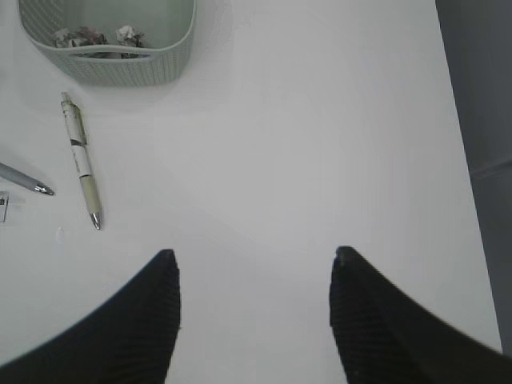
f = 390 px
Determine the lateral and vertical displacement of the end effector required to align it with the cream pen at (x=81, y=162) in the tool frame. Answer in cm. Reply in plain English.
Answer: Go 17 centimeters left and 8 centimeters down.
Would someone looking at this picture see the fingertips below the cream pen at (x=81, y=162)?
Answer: Yes.
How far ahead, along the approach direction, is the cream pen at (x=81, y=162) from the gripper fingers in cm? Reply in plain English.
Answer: Around 27 centimeters forward.
